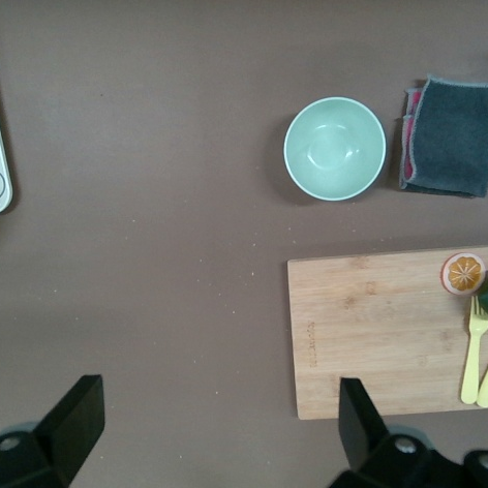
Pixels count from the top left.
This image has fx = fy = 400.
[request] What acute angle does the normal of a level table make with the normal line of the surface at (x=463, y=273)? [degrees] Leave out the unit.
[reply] 1
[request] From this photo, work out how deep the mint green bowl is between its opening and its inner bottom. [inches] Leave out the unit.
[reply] 1.6
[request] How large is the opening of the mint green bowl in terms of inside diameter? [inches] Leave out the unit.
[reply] 4.3
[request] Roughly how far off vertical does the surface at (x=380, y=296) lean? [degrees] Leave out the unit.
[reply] 90
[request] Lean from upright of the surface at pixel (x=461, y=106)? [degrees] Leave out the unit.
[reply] 85
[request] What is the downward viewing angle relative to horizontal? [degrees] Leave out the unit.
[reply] 79
